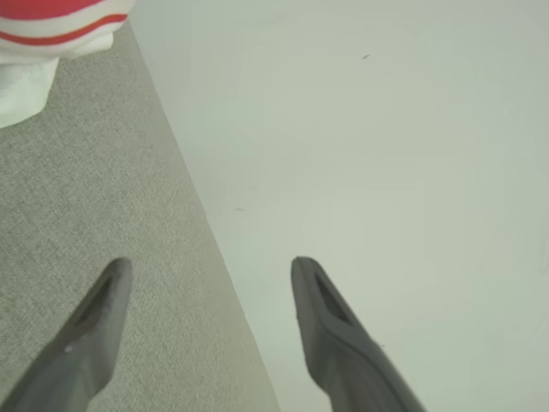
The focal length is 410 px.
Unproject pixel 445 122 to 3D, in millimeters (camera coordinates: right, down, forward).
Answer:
(241, -118, 631)

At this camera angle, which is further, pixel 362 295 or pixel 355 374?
pixel 362 295

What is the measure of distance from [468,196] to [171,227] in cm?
54.9

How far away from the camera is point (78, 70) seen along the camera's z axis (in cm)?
21.0

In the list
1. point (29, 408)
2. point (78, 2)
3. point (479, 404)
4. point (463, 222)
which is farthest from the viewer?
point (479, 404)

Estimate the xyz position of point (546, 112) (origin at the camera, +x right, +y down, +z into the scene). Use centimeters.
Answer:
(38.2, -13.2, 63.5)

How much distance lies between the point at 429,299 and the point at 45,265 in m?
0.744

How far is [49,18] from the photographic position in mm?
113

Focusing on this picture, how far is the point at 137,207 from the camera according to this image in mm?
236

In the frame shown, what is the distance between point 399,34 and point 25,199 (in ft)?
1.793

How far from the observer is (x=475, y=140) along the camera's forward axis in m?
0.646

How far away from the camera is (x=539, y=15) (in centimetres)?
57.7

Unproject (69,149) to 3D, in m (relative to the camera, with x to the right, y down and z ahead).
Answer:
(-0.097, -0.028, 0.181)

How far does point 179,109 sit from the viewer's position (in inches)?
23.46

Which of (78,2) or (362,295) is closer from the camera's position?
(78,2)

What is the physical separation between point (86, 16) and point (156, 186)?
0.158 m

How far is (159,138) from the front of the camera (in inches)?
12.54

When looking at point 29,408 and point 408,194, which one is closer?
point 29,408

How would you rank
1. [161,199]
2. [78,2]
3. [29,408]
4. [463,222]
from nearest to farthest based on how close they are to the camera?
[29,408] < [78,2] < [161,199] < [463,222]

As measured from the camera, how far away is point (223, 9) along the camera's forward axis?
540mm

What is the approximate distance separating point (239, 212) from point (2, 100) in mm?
548

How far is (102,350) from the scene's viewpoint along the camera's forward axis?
0.245 ft

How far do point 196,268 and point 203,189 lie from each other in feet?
1.156
